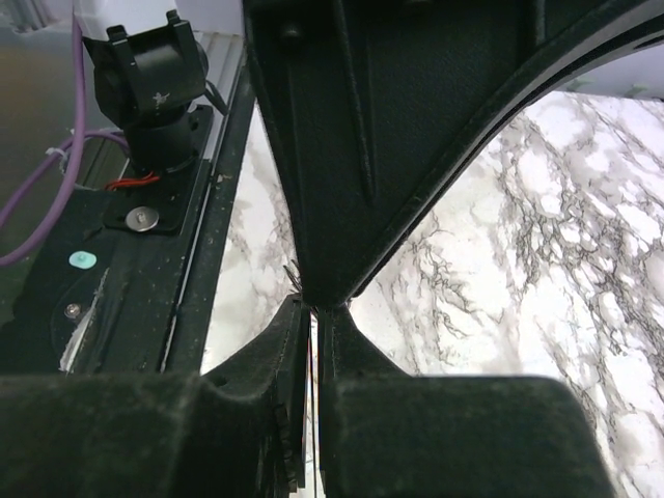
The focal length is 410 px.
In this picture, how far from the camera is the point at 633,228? ~45.2 cm
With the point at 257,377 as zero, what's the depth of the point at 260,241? ~31.4 cm
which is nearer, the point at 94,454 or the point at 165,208 The point at 94,454
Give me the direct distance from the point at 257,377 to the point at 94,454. ~4.6 cm
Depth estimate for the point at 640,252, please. ~43.0 cm
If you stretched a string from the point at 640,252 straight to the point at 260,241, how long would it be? ~40.0 cm
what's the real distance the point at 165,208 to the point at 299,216 ~33.7 cm
